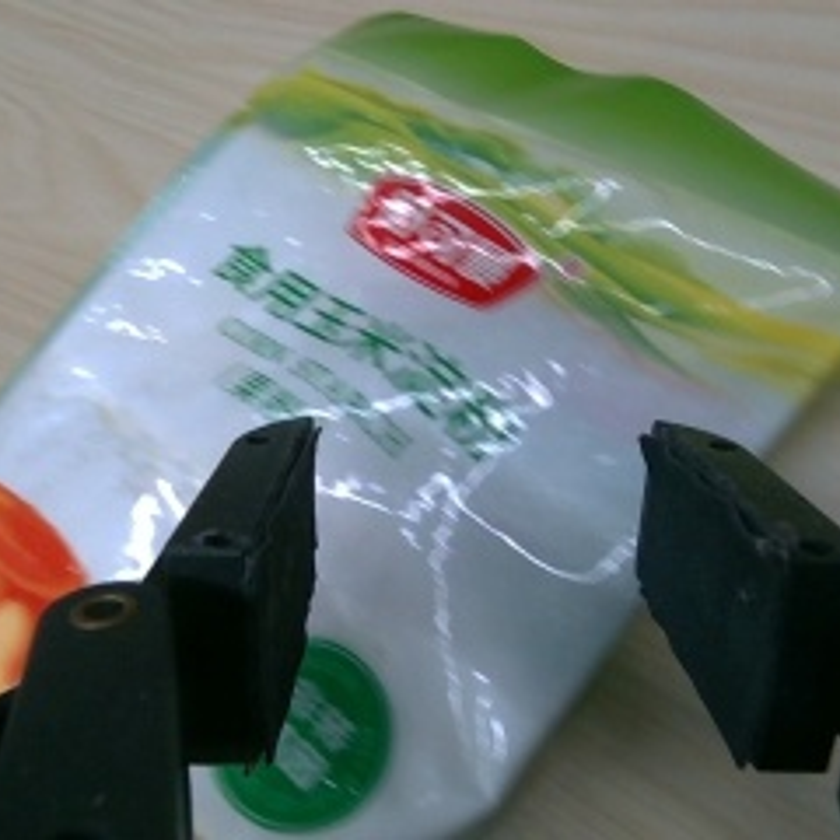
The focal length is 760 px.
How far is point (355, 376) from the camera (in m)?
0.131
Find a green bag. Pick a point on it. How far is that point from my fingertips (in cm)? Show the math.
Where the fingertips would meet: pixel (465, 464), depth ≈ 11.2 cm
Green bag: pixel (400, 421), depth ≈ 12.7 cm
Forward = object depth - fingertip depth = 12.7 - 11.2 = 1.5 cm
Right of the fingertips ≈ -1.0 cm
Down from the fingertips ≈ -0.6 cm
Straight-line distance = sqrt(forward^2 + right^2 + down^2) = sqrt(1.5^2 + (-1.0)^2 + (-0.6)^2) = 1.9 cm
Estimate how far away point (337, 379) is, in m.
0.131
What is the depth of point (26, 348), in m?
0.196
